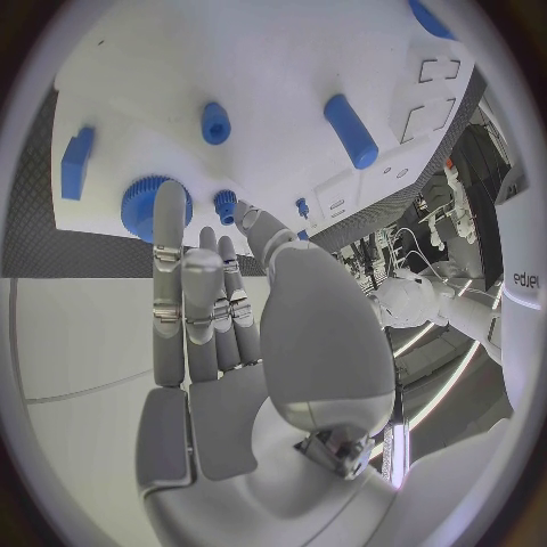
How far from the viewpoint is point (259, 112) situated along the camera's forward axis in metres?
0.074

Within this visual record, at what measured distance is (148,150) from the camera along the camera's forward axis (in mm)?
68

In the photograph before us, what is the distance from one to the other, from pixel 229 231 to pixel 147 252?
0.123 m

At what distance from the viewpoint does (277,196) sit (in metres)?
0.170

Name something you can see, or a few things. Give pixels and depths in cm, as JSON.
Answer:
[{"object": "small blue peg", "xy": [226, 205], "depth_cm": 13.2}, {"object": "blue gear", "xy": [140, 205], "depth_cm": 8.9}]

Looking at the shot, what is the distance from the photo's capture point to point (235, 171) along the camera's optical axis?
4.45 inches

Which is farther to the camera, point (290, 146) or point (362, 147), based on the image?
point (290, 146)

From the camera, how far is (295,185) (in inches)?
6.42

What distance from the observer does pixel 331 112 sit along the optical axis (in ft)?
0.232

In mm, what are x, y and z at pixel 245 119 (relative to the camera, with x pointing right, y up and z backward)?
(-14, 76, -76)

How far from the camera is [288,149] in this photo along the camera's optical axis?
4.29 inches

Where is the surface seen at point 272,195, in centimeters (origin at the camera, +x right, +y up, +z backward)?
(0.5, 7.1, -16.6)

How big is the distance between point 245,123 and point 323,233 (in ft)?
1.057

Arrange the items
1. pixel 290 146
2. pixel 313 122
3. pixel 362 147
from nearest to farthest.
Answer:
pixel 362 147 < pixel 313 122 < pixel 290 146

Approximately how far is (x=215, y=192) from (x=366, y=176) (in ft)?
0.619

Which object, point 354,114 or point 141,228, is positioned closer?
point 354,114

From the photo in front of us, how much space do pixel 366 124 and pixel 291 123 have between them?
0.079 meters

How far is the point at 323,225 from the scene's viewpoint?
0.997 ft
